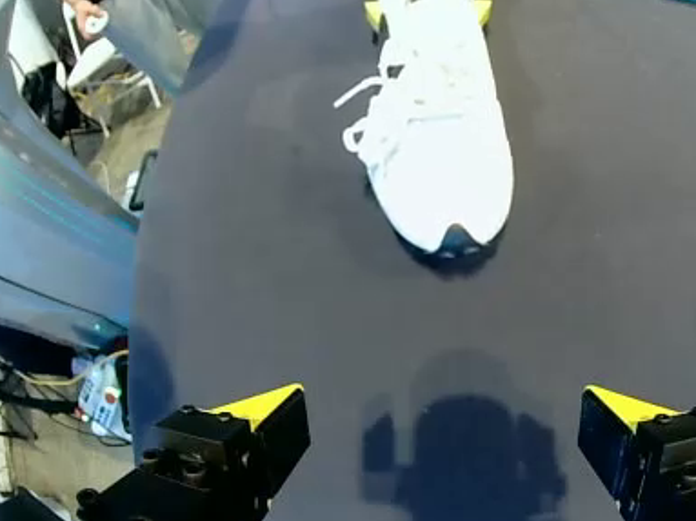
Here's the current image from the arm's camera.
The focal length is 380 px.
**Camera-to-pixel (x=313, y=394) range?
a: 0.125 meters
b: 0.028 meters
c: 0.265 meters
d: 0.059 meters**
c

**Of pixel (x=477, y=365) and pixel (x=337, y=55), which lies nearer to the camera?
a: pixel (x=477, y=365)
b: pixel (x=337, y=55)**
a

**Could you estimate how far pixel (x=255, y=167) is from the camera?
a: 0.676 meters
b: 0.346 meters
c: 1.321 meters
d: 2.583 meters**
b

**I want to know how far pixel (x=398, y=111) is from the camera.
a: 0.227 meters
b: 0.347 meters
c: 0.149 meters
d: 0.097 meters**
a

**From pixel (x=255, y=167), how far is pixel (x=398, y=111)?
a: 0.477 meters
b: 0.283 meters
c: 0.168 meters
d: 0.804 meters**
c

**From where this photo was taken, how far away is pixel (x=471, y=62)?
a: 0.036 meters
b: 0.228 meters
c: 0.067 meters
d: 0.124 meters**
b

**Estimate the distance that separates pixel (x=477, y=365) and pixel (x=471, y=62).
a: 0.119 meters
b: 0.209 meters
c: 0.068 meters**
b

